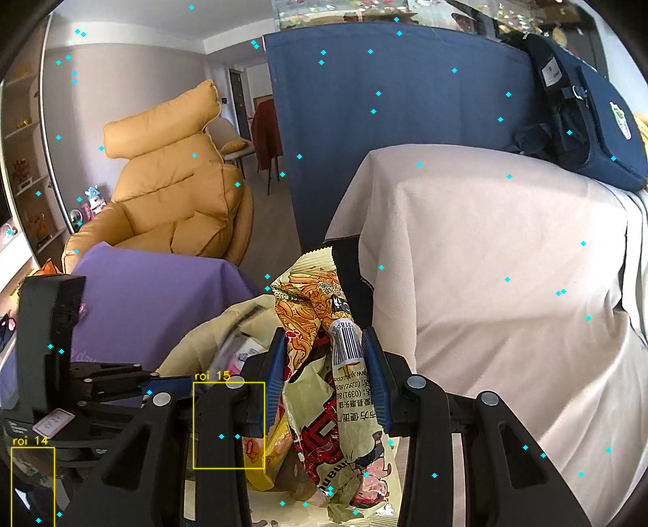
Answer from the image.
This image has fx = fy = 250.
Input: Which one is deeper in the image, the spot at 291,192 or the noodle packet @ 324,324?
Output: The spot at 291,192 is the more distant one.
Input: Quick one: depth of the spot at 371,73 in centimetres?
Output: Somewhere near 33.8 centimeters.
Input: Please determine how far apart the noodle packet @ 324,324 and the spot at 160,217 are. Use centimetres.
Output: Around 103.9 centimeters.
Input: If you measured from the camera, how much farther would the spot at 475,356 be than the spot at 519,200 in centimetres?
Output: I'd say 5.5 centimeters.
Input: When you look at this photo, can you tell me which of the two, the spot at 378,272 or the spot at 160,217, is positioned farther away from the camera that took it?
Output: The spot at 160,217 sits farther back.
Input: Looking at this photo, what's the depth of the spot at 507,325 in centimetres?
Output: 29.0 centimeters from the camera.
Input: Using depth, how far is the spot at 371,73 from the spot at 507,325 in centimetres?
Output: Best guess: 47.3 centimeters.
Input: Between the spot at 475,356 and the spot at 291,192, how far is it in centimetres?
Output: approx 44.4 centimeters
